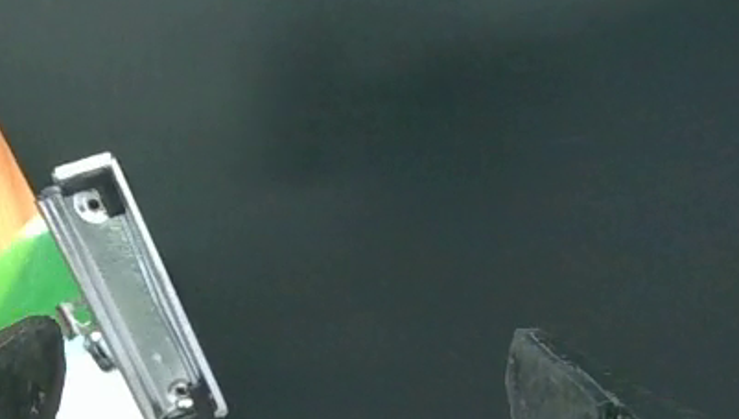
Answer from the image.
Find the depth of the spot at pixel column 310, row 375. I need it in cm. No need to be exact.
25
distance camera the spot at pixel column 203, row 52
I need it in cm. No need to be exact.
22
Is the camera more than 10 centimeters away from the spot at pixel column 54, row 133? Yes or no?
Yes.
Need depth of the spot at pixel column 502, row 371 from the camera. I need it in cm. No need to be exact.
25
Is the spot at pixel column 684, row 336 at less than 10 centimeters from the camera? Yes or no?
No.
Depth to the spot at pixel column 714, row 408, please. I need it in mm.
248
